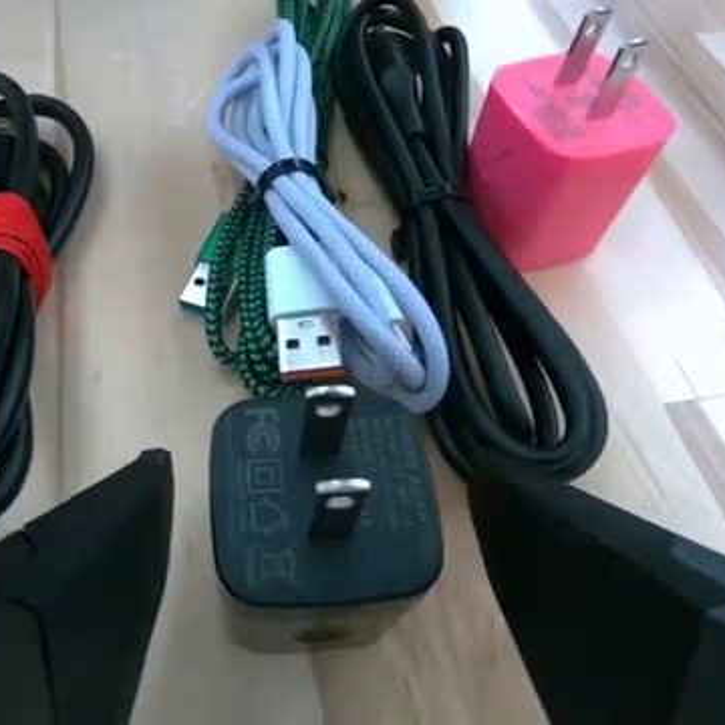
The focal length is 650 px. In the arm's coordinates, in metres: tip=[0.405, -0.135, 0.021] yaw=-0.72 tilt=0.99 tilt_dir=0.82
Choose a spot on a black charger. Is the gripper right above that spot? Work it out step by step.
Black charger: pixel (323, 510)
Going straight down, the gripper lands at: (329, 483)
Offset right in the image: about -0.005 m
Offset up in the image: about -0.016 m
Image right, in the arm's axes = (cos(yaw), sin(yaw)) = (cos(-0.72), sin(-0.72)) = (0.752, -0.659)
Image up, in the arm's axes = (-sin(yaw), cos(yaw)) = (0.659, 0.752)
Move = offset right * image right + offset up * image up = -0.005 * (0.752, -0.659) + (-0.016) * (0.659, 0.752) = (-0.014, -0.009) m
Goal = tip + move = (0.405, -0.135) + (-0.014, -0.009) = (0.391, -0.144) m
Distance to move = sqrt((-0.014)^2 + (-0.009)^2) = 0.017 m
Lined up (within 0.02 m)? 0.017 < 0.02, so yes
